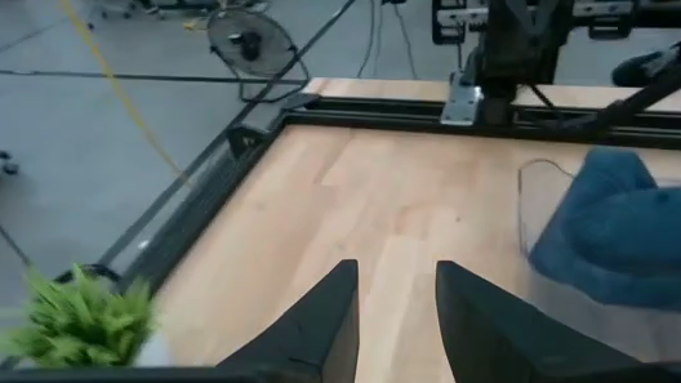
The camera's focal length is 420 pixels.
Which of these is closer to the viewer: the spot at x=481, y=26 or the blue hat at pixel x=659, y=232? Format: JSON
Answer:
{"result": "blue hat at pixel x=659, y=232"}
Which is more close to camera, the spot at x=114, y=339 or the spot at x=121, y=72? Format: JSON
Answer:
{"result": "spot at x=114, y=339"}
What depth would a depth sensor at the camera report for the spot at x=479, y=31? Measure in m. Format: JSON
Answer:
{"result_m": 0.417}
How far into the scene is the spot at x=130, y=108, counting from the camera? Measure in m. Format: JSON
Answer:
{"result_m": 2.771}
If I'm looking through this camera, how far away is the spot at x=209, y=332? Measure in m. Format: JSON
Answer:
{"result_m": 0.468}
